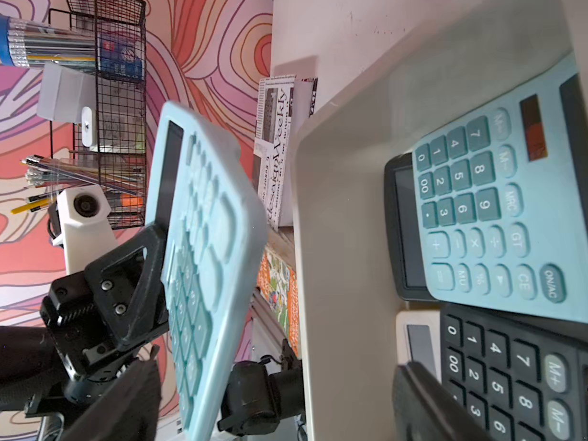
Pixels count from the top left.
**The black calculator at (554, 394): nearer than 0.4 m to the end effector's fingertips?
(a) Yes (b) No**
(a) Yes

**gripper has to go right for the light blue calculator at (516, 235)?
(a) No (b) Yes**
(b) Yes

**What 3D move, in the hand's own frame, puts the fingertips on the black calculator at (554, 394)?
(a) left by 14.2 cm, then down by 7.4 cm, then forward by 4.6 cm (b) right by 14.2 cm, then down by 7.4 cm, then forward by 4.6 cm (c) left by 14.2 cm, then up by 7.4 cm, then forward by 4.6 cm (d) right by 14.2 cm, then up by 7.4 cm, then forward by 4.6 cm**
(b) right by 14.2 cm, then down by 7.4 cm, then forward by 4.6 cm

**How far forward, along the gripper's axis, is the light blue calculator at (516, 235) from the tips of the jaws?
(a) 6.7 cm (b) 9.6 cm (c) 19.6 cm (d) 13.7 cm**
(b) 9.6 cm

